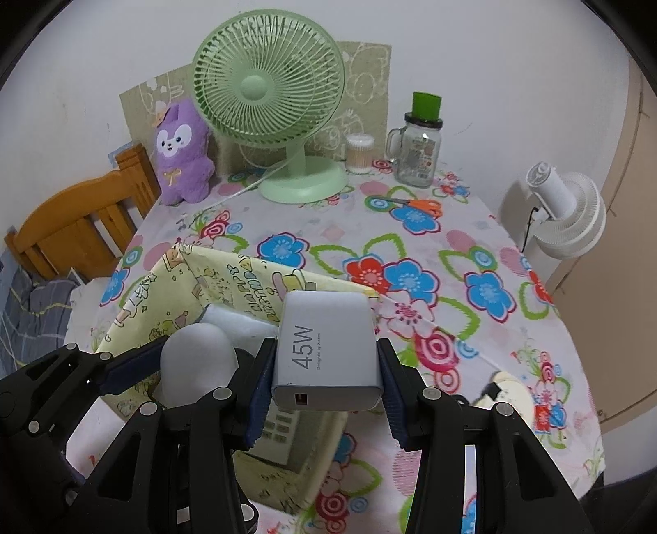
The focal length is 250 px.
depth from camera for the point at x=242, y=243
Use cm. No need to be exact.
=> approx. 36 cm
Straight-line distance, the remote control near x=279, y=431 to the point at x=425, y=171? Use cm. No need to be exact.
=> approx. 46 cm
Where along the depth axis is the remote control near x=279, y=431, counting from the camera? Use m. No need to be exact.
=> approx. 0.17 m
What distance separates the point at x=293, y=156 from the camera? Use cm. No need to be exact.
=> approx. 40 cm
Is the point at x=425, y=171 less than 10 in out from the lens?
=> no
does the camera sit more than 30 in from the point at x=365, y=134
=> no
